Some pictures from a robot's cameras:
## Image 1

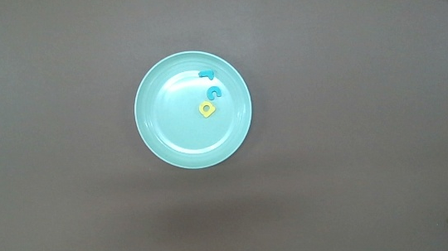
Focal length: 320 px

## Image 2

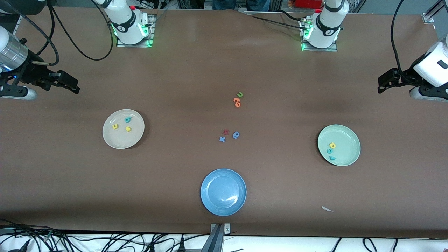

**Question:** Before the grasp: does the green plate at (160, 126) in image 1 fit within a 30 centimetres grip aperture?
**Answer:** Yes.

